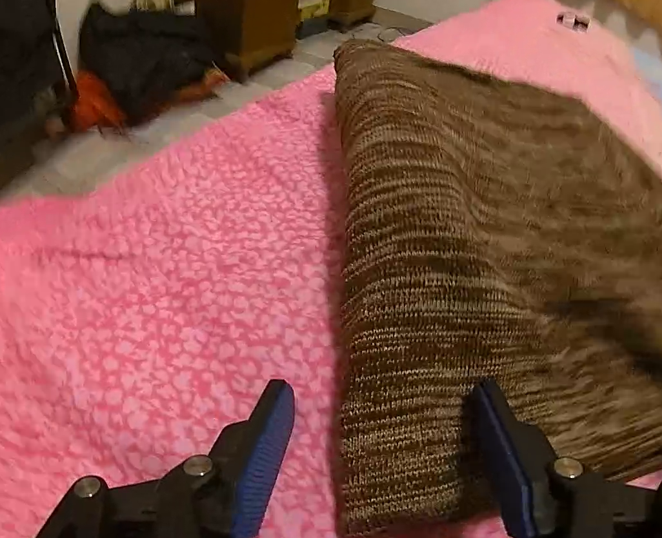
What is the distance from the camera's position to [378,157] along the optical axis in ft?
0.465

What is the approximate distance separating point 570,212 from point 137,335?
201 millimetres

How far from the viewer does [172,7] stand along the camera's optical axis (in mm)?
1306

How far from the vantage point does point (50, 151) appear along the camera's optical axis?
1.156m

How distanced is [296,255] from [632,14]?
2308mm

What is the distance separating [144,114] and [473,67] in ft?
4.181

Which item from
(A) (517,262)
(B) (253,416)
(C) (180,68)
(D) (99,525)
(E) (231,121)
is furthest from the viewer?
(C) (180,68)

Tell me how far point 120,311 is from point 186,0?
5.636 feet

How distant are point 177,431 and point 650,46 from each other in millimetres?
2426

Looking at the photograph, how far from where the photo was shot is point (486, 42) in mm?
395

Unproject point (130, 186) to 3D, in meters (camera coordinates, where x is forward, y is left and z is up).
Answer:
(0.188, 0.106, 0.044)

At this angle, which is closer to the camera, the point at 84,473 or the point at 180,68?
the point at 84,473

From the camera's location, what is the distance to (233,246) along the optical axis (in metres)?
0.168

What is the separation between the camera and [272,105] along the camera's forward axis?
253mm

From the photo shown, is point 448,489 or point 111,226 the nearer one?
point 448,489

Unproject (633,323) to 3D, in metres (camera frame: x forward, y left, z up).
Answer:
(0.136, -0.131, -0.023)

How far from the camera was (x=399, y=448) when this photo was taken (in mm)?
104

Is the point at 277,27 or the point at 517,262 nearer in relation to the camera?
the point at 517,262

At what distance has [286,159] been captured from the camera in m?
0.211

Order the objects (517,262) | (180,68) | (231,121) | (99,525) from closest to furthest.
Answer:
(99,525)
(517,262)
(231,121)
(180,68)

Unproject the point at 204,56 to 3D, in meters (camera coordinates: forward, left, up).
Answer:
(1.328, 0.507, 0.817)

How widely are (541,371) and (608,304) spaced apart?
53 millimetres

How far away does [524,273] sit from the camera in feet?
0.470
